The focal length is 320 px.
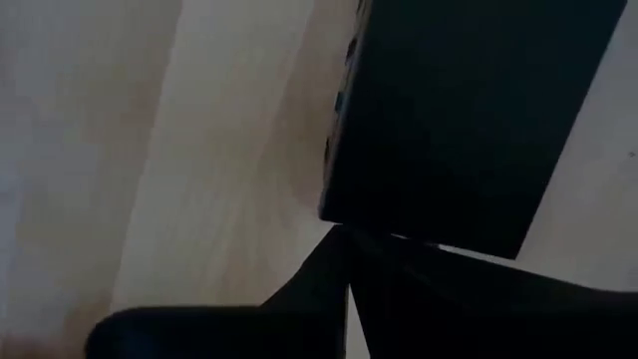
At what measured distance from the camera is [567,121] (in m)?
0.088

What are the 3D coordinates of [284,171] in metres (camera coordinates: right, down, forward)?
(-0.015, -0.005, 0.127)

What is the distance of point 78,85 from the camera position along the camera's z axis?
0.392ft

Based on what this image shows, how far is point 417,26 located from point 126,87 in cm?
10.5

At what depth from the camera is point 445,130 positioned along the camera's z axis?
0.089 m

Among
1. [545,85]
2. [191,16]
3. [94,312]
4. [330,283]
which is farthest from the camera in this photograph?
[94,312]

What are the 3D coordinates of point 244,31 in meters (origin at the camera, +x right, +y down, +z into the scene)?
(-0.027, -0.054, 0.115)

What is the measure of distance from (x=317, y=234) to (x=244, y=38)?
0.262 feet

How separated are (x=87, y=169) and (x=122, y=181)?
14 mm

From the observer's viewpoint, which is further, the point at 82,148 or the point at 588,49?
the point at 82,148

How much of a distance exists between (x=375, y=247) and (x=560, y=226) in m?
0.098

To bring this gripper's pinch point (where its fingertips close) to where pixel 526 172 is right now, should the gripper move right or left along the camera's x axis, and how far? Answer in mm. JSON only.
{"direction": "right", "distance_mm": 48}

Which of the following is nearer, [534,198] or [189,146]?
[534,198]

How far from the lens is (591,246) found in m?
0.135

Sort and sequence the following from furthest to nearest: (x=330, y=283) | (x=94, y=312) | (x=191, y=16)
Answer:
(x=94, y=312), (x=191, y=16), (x=330, y=283)

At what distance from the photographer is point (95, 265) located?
13.8 cm

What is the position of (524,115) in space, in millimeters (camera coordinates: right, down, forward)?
(56, -18, 88)

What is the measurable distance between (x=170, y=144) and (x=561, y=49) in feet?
0.425

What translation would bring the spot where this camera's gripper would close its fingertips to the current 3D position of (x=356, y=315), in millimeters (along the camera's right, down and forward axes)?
(5, 39, 31)

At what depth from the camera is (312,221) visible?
0.132 m

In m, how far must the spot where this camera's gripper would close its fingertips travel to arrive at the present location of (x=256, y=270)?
0.051

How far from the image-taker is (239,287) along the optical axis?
14.0 cm

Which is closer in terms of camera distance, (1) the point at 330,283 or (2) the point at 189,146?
(1) the point at 330,283

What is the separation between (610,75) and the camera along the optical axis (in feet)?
0.389

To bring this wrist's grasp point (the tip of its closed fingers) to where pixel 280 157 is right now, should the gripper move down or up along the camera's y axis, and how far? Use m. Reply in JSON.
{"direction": "up", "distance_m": 0.029}

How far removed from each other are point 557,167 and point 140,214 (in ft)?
0.558

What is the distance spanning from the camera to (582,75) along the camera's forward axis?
8.5 cm
